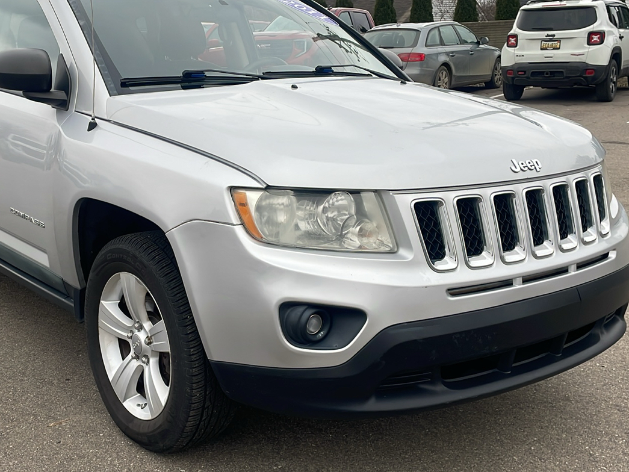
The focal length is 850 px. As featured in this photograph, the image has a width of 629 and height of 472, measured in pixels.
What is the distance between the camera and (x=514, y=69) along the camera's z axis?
16.1 m

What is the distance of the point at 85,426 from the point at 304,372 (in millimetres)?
1170

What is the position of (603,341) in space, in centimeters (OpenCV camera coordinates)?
(101, 37, 307)

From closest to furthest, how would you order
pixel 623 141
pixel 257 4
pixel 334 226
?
pixel 334 226 → pixel 257 4 → pixel 623 141

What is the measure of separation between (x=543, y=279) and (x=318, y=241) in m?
0.76

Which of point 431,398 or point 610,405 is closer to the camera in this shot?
point 431,398

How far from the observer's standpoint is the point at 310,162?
8.42 feet

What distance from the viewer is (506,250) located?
107 inches

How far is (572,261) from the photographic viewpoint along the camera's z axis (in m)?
2.86

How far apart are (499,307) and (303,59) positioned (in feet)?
6.08

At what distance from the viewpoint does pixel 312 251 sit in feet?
8.26

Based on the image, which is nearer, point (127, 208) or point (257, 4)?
point (127, 208)

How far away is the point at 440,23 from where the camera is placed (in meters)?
17.6

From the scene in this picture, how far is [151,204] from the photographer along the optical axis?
9.03 ft

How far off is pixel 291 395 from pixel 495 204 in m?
0.88

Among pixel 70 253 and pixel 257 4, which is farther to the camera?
pixel 257 4

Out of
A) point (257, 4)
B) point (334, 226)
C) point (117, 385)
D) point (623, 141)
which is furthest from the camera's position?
point (623, 141)

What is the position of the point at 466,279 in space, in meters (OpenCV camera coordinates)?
(0.45, 0.13, 2.57)

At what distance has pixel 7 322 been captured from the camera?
175 inches

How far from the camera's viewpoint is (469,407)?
11.5 feet

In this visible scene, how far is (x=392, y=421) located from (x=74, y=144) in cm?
164

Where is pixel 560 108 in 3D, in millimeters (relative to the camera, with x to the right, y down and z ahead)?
(4435, -2301, 15709)

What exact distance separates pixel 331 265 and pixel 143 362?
954 millimetres
